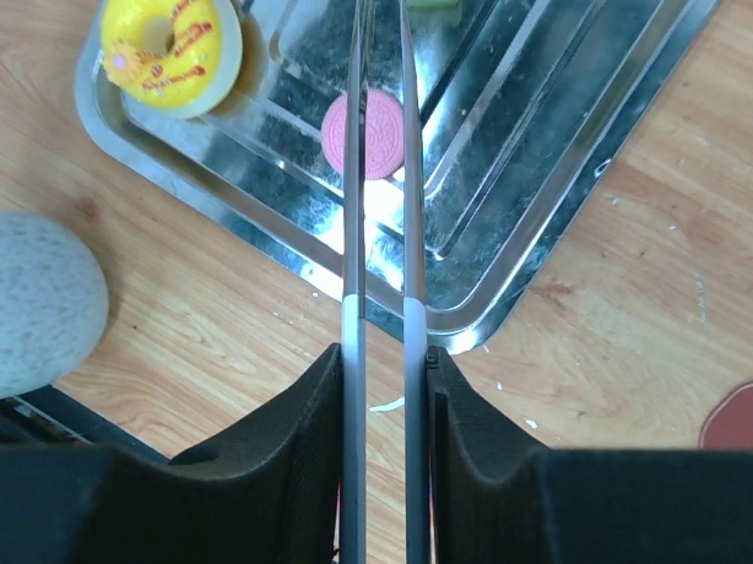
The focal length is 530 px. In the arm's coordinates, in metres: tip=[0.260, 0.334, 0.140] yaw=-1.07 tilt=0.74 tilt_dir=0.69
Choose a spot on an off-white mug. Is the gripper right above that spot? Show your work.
Off-white mug: pixel (1, 294)
Going straight down, the gripper lands at: (442, 294)
Offset right in the image ≈ -0.189 m
Offset up in the image ≈ 0.005 m
Image right, in the arm's axes = (cos(yaw), sin(yaw)) = (cos(-1.07), sin(-1.07)) = (0.480, -0.877)
Image up, in the arm's axes = (-sin(yaw), cos(yaw)) = (0.877, 0.480)
Move = offset right · image right + offset up · image up = -0.189 · (0.480, -0.877) + 0.005 · (0.877, 0.480) = (-0.086, 0.168) m
New position = tip + move = (0.260, 0.334) + (-0.086, 0.168) = (0.174, 0.502) m
Distance to move = √((-0.086)² + 0.168²) = 0.189 m
Lined up (within 0.02 m)? 0.189 ≥ 0.02, so no
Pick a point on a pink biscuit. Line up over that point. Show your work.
Pink biscuit: pixel (384, 115)
Going straight down, the gripper lands at: (442, 294)
Offset right in the image ≈ -0.028 m
Offset up in the image ≈ 0.087 m
Image right, in the arm's axes = (cos(yaw), sin(yaw)) = (cos(-1.07), sin(-1.07)) = (0.480, -0.877)
Image up, in the arm's axes = (-sin(yaw), cos(yaw)) = (0.877, 0.480)
Move = offset right · image right + offset up · image up = -0.028 · (0.480, -0.877) + 0.087 · (0.877, 0.480) = (0.063, 0.066) m
New position = tip + move = (0.260, 0.334) + (0.063, 0.066) = (0.323, 0.400) m
Distance to move = √(0.063² + 0.066²) = 0.091 m
Lined up already (within 0.02 m)? 0.091 ≥ 0.02, so no
